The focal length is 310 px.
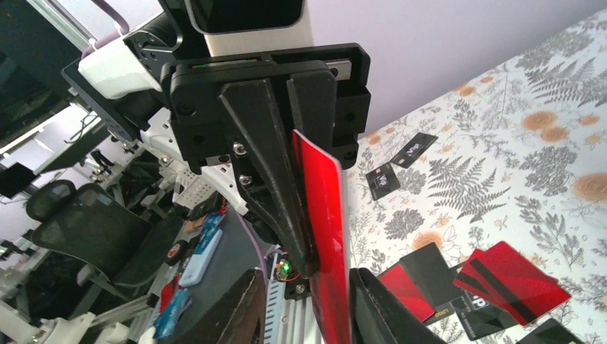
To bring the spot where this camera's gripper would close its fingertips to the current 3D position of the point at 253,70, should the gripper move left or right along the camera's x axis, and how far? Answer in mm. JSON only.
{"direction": "left", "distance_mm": 24}

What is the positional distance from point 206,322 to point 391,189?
0.509m

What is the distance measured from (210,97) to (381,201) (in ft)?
1.471

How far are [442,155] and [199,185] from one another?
30.32 inches

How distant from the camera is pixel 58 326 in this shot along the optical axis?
79.3cm

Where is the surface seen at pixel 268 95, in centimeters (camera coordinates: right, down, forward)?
(-1.5, -3.2, 12.4)

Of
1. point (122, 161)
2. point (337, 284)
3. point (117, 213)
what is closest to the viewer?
point (337, 284)

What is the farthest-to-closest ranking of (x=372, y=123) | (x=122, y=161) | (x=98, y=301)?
(x=122, y=161), (x=98, y=301), (x=372, y=123)

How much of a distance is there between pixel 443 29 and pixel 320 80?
1.943 feet

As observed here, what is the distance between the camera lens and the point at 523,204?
0.375 meters

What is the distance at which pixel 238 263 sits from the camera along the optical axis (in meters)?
0.660

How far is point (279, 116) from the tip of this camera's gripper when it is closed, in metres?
0.064

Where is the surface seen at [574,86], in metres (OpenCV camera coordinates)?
(0.401, -0.131, 0.453)

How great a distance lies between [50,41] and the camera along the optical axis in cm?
68.9

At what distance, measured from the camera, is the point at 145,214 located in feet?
8.053

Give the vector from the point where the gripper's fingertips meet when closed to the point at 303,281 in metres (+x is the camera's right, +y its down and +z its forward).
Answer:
(-0.005, 0.138, 0.400)

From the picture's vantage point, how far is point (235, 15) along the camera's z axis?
12.4 centimetres

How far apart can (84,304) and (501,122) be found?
2985mm

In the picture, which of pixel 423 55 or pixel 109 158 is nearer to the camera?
pixel 423 55

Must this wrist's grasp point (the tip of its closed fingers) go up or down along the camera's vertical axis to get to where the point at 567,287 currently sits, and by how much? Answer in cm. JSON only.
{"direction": "down", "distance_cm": 7.5}

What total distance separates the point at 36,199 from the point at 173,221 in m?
0.809

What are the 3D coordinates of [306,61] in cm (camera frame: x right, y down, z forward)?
(0.1, -5.2, 14.2)

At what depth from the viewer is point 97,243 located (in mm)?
2047

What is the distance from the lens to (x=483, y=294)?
332 mm

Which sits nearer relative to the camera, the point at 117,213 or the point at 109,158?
the point at 117,213

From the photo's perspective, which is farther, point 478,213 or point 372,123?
point 372,123

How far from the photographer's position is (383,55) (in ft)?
2.098
